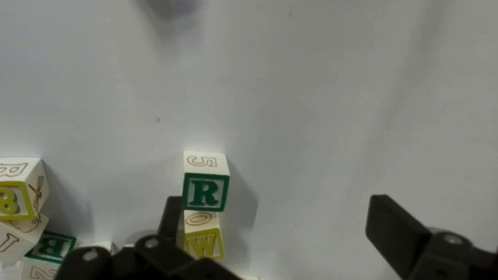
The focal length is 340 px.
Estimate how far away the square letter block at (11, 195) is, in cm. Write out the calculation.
Real size ≈ 4.0 cm
Edges: (11, 158), (11, 219)
Size in the image = 219 - 158 = 61 px
Depth = focal length × real size / size in the image = 340 × 4.0 / 61 = 22.3 cm
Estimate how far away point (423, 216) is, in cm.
28.7
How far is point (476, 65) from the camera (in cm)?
22.6
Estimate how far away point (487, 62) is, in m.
0.225
